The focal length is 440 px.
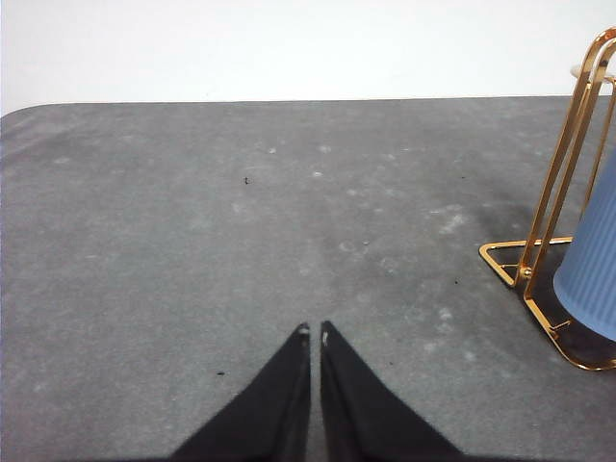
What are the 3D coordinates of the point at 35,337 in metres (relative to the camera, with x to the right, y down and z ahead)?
(-0.175, 0.066, 0.274)

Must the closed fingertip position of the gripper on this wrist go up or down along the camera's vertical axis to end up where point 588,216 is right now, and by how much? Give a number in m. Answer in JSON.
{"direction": "up", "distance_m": 0.038}

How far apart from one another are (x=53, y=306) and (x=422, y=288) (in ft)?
0.842

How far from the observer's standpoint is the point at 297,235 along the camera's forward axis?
1.228ft

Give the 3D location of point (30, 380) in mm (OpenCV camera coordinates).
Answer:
(-161, 84, 248)

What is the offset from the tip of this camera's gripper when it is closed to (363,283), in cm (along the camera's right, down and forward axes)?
(3.5, 0.9, 20.0)

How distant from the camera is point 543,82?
0.720 meters

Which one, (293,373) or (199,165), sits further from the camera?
(199,165)

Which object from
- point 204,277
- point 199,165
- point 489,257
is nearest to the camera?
point 204,277

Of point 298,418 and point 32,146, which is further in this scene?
point 32,146

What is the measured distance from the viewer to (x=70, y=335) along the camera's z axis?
276mm

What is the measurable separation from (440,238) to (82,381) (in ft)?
0.924

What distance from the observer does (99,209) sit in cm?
40.5

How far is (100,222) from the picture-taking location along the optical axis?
1.265ft

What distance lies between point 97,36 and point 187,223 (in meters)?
0.407

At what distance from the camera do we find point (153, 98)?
2.215ft

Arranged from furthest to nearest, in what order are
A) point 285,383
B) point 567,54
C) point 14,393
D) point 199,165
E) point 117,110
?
point 567,54
point 117,110
point 199,165
point 14,393
point 285,383

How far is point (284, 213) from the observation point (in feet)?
1.329

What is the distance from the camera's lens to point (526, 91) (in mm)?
726

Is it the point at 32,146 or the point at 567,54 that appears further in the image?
the point at 567,54

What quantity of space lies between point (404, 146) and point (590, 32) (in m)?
0.401

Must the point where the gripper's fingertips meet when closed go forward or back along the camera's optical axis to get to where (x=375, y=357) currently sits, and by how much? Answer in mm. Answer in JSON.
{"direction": "forward", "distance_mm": 142}

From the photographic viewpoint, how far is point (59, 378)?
0.249 metres

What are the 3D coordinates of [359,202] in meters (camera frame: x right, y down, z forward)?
(0.043, -0.028, 0.423)

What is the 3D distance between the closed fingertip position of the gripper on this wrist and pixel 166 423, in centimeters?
14.7

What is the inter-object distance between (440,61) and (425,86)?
0.137ft

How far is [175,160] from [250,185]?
0.109m
